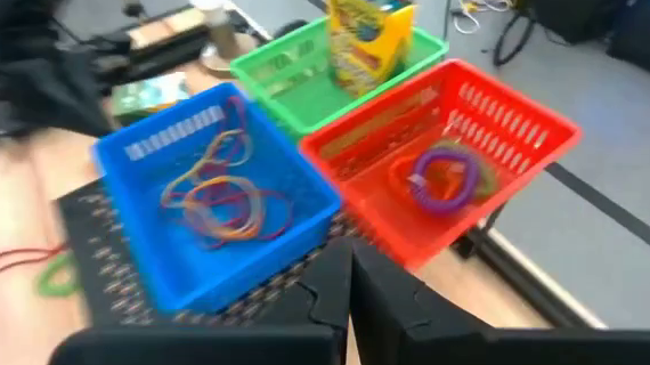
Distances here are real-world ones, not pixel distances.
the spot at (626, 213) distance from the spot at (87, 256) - 1681 mm
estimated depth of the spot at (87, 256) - 269 mm
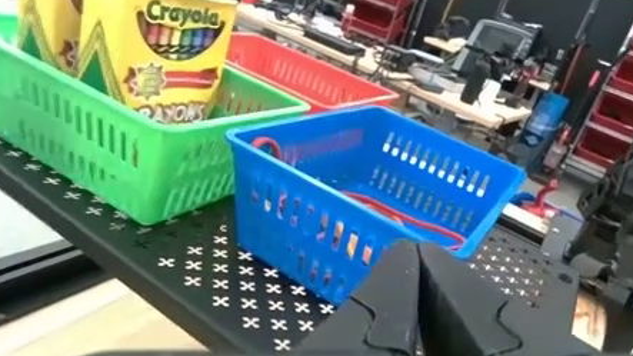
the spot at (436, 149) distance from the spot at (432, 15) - 4627 mm
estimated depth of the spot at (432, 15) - 4506 mm
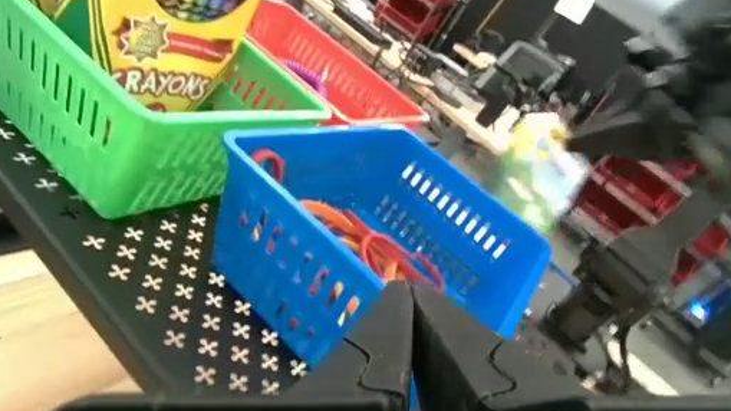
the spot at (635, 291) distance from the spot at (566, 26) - 3926 mm
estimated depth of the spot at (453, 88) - 2009 mm
